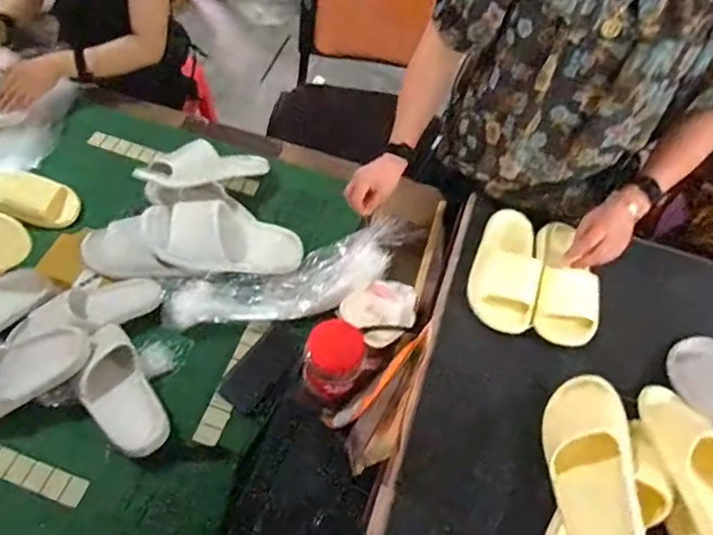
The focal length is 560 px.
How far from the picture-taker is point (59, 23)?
4.426 feet

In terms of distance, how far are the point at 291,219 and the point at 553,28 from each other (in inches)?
23.33

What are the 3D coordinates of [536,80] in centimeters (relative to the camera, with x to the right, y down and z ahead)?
(27.1, -28.3, 86.9)

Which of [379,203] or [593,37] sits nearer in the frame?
[593,37]

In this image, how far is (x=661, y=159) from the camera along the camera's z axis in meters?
0.95

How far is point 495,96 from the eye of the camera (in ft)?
3.21

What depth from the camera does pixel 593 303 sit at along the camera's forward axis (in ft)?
3.09

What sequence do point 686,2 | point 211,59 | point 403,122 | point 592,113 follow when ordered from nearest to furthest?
point 686,2 < point 592,113 < point 403,122 < point 211,59

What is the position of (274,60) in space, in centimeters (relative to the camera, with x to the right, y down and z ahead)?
(-36.5, -91.4, 244.7)

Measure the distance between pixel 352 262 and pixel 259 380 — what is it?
27.6cm

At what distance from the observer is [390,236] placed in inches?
43.13

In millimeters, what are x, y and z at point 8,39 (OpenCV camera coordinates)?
(-799, -524, 1230)

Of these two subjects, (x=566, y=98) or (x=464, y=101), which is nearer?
(x=566, y=98)

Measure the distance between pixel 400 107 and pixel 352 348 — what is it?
462mm

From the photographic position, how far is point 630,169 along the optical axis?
1.04 m

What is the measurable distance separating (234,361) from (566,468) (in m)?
0.52

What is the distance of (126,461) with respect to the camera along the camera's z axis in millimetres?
818

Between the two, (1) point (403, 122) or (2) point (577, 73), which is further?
(1) point (403, 122)

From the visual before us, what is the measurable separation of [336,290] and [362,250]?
0.307 feet

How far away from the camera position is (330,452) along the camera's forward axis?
0.85 m

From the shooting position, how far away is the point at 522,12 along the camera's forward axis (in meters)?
0.86

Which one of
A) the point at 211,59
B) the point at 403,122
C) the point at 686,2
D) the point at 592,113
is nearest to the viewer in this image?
the point at 686,2

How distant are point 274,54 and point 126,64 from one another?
1293 mm
